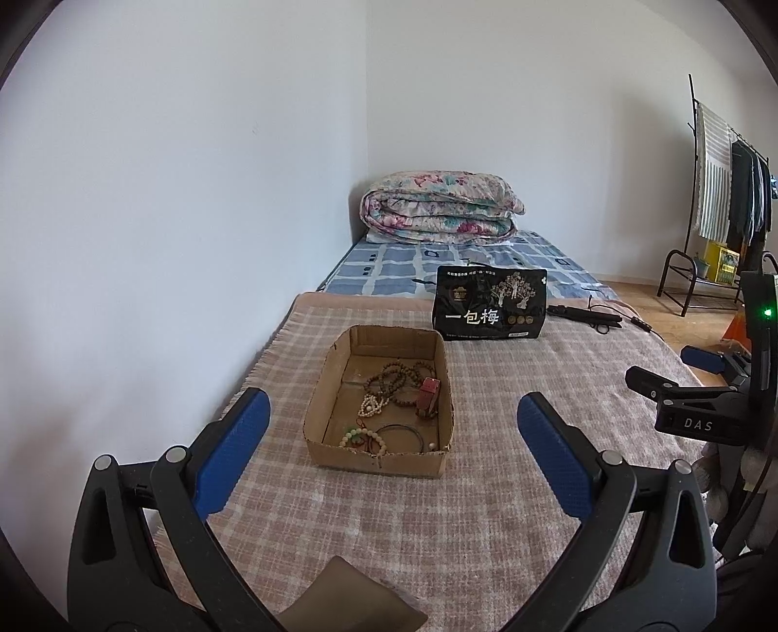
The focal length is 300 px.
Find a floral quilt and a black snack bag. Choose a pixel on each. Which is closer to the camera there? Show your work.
Floral quilt: at (409, 207), depth ≈ 126.4 cm
Black snack bag: at (479, 301), depth ≈ 57.4 cm
Compare the depths: 57.4 < 126.4
Closer: black snack bag
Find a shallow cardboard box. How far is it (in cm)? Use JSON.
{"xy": [363, 349], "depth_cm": 54.1}
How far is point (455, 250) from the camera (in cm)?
125.7
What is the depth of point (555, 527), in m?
0.232
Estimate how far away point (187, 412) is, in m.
0.342
